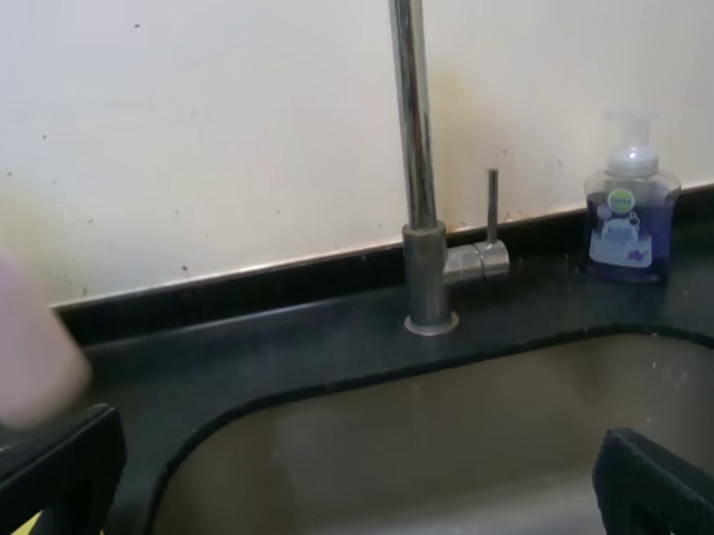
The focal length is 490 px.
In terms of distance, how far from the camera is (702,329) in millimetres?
389

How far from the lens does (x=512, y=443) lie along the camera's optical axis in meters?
0.427

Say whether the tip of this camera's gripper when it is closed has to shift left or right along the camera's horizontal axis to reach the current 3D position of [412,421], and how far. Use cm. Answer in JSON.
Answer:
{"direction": "right", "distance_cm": 4.6}

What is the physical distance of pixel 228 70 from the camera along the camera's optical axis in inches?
17.11

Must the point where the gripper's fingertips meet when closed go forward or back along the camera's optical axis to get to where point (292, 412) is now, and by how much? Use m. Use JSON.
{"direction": "forward", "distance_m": 0.289}

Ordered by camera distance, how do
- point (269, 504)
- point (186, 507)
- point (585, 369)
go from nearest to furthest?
point (186, 507) → point (269, 504) → point (585, 369)

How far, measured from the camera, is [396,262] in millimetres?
511

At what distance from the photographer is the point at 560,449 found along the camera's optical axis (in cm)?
43.8

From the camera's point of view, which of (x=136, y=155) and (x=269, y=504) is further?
(x=136, y=155)

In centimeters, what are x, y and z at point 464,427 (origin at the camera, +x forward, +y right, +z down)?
(41.3, 9.2, 13.7)

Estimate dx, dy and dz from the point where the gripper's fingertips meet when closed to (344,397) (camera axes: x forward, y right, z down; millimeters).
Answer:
(293, -11, 69)

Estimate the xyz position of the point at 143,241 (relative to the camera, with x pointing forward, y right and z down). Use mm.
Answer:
(474, -208, -25)

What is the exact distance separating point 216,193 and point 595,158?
15.83 inches

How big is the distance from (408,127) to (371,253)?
15.5 centimetres

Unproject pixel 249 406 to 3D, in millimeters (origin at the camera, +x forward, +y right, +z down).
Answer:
(380, -84, 109)

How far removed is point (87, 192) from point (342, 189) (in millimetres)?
239

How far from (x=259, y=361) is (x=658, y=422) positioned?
34.5 cm

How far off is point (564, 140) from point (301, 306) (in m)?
0.328

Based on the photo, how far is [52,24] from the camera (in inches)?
15.81

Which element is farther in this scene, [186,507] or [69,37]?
[69,37]

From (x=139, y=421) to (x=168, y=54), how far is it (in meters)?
0.309

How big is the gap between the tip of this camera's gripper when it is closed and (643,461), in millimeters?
51

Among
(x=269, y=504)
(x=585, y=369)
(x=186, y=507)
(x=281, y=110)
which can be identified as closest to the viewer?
(x=186, y=507)

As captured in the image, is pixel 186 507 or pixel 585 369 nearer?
pixel 186 507

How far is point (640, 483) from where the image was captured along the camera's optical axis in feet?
0.273

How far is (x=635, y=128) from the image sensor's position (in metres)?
0.524

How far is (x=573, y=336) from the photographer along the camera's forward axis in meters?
0.412
